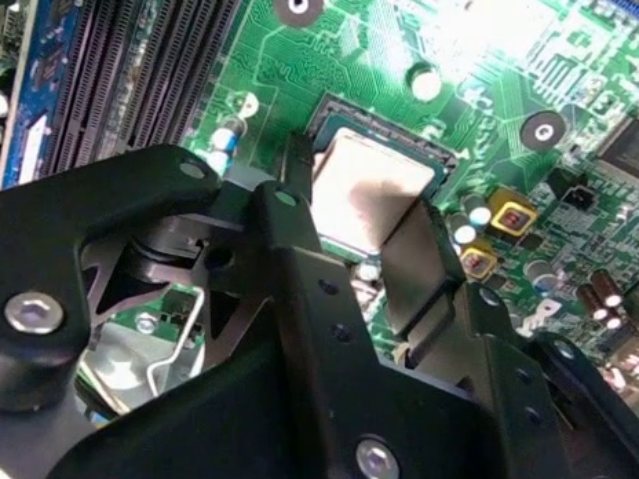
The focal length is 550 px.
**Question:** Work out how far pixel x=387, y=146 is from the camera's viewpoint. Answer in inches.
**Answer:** Its depth is about 5.7 in.

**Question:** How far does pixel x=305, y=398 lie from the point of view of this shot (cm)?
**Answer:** Its depth is about 6.9 cm.

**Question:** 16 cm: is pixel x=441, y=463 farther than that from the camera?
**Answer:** No.

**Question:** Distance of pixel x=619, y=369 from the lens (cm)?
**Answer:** 20.3 cm from the camera.

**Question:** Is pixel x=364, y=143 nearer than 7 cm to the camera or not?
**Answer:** No.

